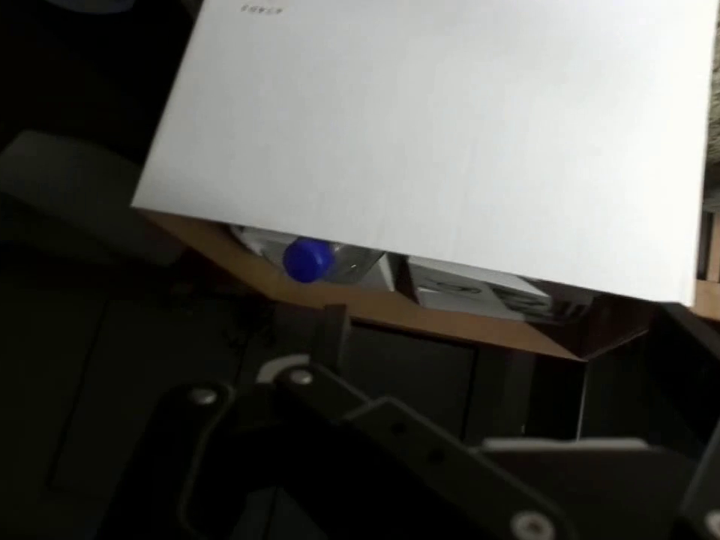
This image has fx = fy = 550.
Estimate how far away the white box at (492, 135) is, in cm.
39.1
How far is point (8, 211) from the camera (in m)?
3.304
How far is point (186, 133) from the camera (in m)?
0.406
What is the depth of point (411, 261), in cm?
52.7
